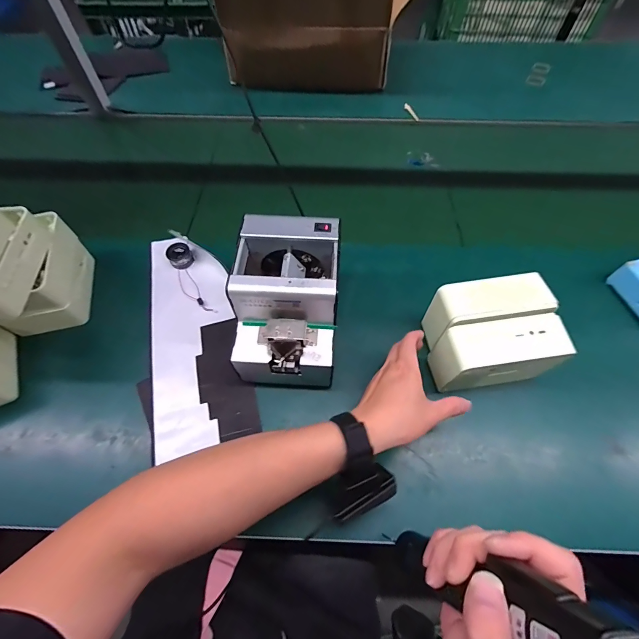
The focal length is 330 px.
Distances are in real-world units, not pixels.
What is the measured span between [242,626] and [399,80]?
1813mm

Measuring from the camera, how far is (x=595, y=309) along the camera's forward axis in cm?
54.1

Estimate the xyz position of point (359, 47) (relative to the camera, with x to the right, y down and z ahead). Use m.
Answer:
(0.094, -0.637, 0.783)

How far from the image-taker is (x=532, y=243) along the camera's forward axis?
0.616 m

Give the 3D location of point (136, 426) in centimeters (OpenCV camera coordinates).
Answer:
(-24.4, 14.2, 44.5)

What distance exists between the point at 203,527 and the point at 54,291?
383 millimetres

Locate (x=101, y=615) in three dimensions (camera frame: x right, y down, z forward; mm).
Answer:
(-147, 199, 225)

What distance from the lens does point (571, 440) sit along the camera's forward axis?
0.446 meters

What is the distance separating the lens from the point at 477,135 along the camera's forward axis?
84.0 centimetres

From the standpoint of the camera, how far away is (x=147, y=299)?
53.7cm

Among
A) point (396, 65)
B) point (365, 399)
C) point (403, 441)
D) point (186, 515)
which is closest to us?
point (186, 515)

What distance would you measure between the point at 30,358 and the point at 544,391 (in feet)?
2.460

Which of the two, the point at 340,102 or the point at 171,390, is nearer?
the point at 171,390

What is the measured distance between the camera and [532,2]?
4.669ft

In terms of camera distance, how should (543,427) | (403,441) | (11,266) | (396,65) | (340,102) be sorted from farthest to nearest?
(396,65), (340,102), (543,427), (11,266), (403,441)

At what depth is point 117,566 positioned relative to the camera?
24.1 centimetres

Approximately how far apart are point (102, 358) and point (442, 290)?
19.18 inches

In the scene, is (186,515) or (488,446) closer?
(186,515)

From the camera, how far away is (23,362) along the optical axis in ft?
1.616

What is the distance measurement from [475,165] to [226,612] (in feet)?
3.428

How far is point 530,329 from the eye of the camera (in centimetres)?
39.6

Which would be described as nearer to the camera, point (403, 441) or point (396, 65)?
point (403, 441)

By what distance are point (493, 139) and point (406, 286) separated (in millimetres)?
575
